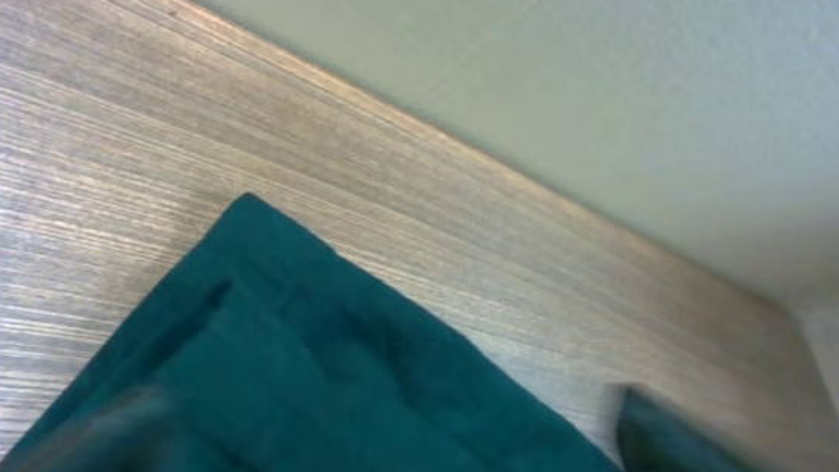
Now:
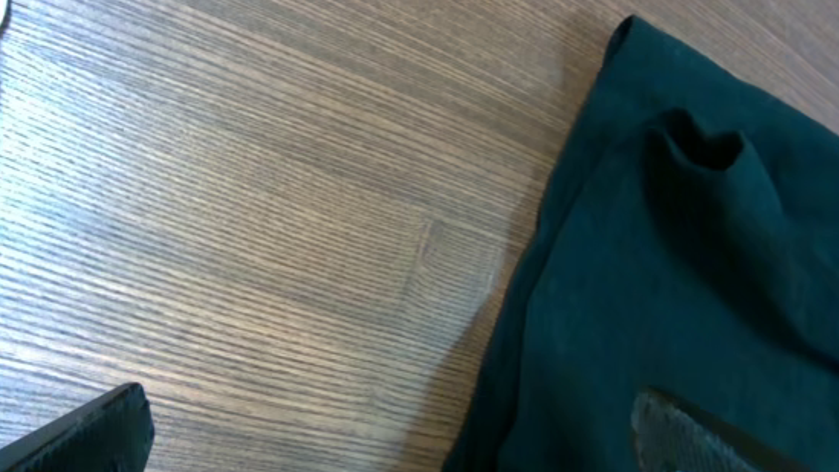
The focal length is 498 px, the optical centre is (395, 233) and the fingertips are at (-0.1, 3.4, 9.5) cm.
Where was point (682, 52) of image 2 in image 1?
[284, 223]
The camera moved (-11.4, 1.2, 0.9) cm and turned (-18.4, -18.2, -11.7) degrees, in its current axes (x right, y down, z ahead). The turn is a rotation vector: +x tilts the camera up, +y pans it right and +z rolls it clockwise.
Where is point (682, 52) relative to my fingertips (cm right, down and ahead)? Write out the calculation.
Match in image 1: (284, 223)
Lens distortion: small
Without the rotation = (284, 223) rotated by (18.4, 18.2, 11.7) degrees = (464, 50)
Disparity in x = 464 − 682 = -218 px
Pixels from centre = 464 − 395 = 69 px
Depth = (focal length × move right − pixels from centre × move ahead) / disparity = (498 × (-11.4) − 69 × 0.9) / (-218) = (-5677.2 − 62.1) / (-218) = -5739.3 / (-218) = 26.3 cm
Right of the camera ≈ 15.3 cm
Down from the camera ≈ -9.7 cm
From the fingertips = (right, down, depth) − fingertips = (15.3, -9.7, 26.3) − (-0.1, 3.4, 9.5) = (15.4, -13.1, 16.8) cm
Between the fingers? no
